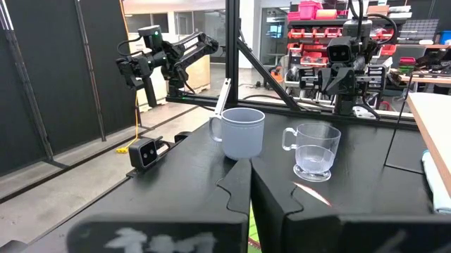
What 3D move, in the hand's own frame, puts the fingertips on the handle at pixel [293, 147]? Right: 11.7 centimetres, down: 13.3 centimetres and forward: 30.5 centimetres
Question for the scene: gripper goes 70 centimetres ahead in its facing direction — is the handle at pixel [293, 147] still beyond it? No
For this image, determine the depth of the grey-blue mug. 43.5 centimetres
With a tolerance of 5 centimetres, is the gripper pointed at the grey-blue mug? No
